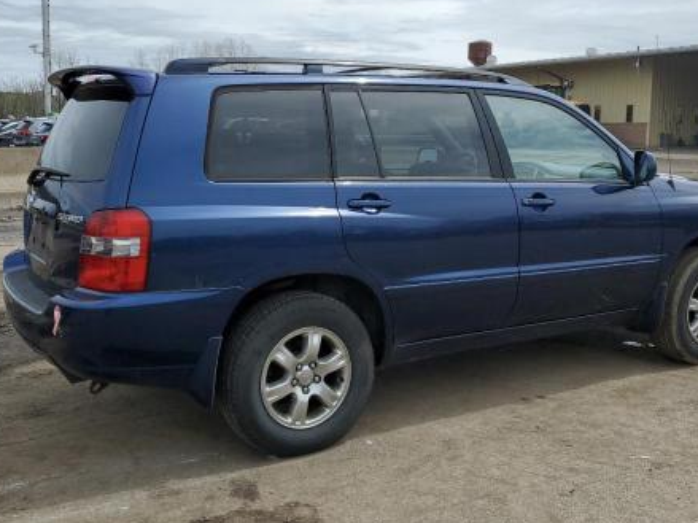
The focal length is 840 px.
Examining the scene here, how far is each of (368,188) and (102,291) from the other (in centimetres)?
136

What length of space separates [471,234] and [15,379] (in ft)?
9.93

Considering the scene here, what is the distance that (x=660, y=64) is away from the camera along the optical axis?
4345 cm

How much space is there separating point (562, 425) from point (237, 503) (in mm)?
1836

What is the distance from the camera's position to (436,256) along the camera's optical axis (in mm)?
4307

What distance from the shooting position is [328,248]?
3971 millimetres

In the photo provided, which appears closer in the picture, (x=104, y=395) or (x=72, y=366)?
(x=72, y=366)

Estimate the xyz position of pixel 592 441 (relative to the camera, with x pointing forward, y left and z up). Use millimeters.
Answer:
(4277, -1218, -899)

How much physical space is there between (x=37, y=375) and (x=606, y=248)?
362 centimetres

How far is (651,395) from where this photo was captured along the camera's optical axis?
4.98 metres

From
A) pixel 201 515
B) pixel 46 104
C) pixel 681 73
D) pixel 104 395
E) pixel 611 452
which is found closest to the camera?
pixel 201 515

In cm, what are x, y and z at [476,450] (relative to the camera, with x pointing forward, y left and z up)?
(416, -62, -92)

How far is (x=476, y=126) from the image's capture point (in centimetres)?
468

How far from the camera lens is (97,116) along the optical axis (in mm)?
4057

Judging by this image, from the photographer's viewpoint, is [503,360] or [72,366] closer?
[72,366]

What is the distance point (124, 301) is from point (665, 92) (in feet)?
150

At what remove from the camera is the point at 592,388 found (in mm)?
5114

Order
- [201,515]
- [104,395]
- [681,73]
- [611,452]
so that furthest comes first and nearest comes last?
1. [681,73]
2. [104,395]
3. [611,452]
4. [201,515]

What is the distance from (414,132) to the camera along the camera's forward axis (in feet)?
14.5

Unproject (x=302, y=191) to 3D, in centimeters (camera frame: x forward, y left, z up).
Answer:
(398, 22, 33)

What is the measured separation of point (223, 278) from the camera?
374cm

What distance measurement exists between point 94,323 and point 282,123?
1304 mm

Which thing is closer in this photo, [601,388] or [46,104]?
[601,388]
